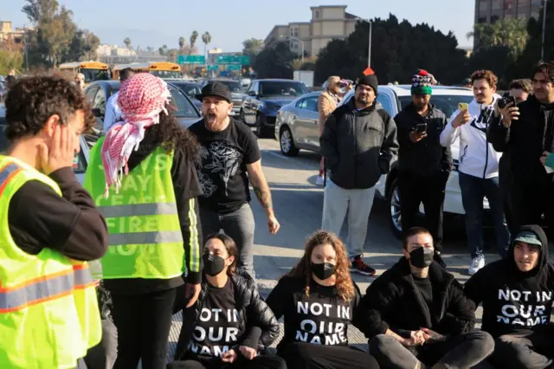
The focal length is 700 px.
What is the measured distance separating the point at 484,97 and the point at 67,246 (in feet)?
16.8

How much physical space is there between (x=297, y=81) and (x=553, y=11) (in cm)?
2998

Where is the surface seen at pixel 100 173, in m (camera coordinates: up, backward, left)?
(0.05, -3.29, 0.83)

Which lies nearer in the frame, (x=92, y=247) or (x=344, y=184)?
(x=92, y=247)

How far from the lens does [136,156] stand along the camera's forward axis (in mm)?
3240

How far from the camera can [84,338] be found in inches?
95.7

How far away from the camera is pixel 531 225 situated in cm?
485

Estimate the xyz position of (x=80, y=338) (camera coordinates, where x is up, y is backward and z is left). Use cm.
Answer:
(-53, -239, 67)

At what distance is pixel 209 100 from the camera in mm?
4602

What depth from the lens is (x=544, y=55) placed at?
4266 cm

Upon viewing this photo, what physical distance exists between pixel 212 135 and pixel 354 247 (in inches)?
99.6

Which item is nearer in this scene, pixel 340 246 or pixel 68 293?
pixel 68 293

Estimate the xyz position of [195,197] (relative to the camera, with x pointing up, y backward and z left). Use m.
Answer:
(-0.06, -3.37, 0.39)

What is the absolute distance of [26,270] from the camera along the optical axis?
7.22 ft

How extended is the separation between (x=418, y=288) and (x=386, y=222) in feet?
14.7

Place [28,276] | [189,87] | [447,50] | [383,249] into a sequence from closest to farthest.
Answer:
[28,276] < [383,249] < [189,87] < [447,50]

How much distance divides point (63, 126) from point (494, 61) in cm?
5600

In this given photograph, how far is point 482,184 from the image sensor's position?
21.6 ft

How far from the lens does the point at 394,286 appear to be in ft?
15.1

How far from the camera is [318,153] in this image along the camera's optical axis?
50.1 ft

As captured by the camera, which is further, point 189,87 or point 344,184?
point 189,87

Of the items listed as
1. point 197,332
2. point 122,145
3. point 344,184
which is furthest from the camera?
point 344,184

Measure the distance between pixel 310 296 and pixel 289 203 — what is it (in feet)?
19.2
